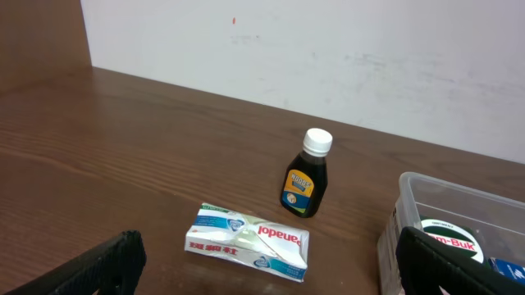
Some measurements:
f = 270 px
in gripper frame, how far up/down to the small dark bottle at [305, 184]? Down: 4.1 inches
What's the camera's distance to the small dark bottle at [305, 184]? Approx. 12.4 inches
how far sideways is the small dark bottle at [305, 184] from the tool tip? Right: 1.9 inches
